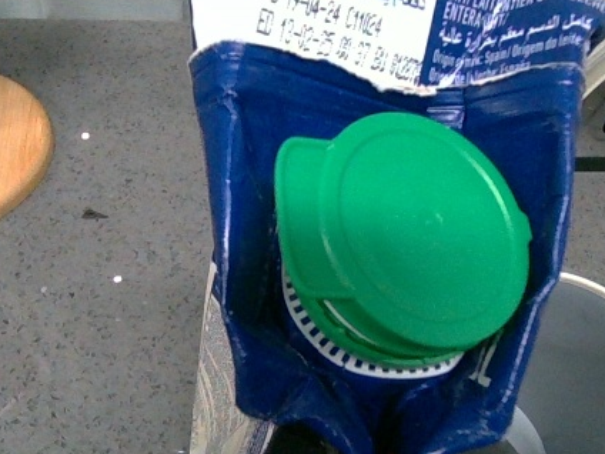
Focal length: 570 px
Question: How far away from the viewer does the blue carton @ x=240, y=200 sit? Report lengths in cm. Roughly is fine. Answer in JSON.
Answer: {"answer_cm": 7}

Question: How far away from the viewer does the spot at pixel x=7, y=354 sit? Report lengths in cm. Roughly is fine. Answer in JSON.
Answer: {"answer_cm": 26}

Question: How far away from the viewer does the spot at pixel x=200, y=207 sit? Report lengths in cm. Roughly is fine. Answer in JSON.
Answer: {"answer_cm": 33}

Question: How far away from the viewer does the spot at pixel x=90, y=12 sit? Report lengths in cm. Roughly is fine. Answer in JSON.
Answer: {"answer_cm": 42}

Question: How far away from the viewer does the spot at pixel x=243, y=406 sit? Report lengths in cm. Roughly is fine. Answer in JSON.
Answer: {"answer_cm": 8}

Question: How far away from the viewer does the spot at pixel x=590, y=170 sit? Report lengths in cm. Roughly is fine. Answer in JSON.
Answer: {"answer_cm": 39}

